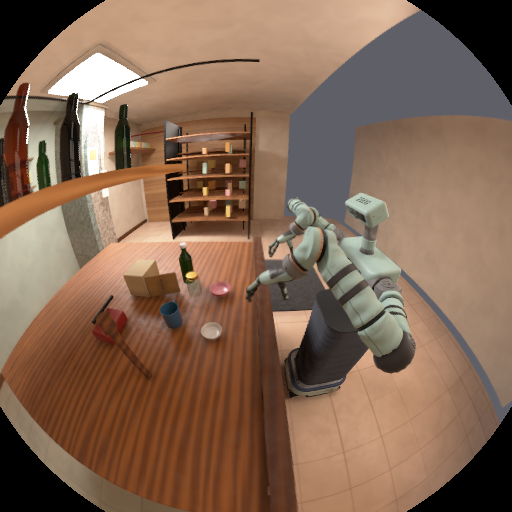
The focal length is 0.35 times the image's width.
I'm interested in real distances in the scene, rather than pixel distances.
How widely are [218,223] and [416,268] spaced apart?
189.34 inches

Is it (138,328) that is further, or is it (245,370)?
(138,328)

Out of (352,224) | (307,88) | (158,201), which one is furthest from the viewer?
(352,224)

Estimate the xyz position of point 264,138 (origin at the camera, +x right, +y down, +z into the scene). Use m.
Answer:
(0.225, -3.115, 4.035)

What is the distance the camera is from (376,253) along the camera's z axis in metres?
0.645

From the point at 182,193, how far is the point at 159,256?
3.504 metres

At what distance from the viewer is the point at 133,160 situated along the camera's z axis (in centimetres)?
374.9

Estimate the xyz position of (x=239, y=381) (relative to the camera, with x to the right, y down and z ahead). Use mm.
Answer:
(-52, 396, 467)

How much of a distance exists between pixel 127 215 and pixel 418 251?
22.480ft

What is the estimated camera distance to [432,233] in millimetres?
2032

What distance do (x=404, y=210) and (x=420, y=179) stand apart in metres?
0.777

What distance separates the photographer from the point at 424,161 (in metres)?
1.912

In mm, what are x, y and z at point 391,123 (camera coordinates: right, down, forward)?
(3108, -3039, 2438)

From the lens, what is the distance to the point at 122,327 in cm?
57.5

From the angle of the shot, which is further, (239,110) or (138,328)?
(239,110)

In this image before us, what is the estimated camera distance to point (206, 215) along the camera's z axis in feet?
12.552

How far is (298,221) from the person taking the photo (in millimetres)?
700

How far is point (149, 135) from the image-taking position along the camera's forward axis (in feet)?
11.828

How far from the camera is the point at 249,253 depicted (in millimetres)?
1218

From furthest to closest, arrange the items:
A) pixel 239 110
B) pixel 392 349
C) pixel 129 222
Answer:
pixel 129 222
pixel 239 110
pixel 392 349

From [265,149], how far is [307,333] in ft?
15.082

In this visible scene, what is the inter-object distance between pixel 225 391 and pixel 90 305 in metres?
0.844

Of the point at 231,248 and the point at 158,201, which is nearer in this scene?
the point at 231,248
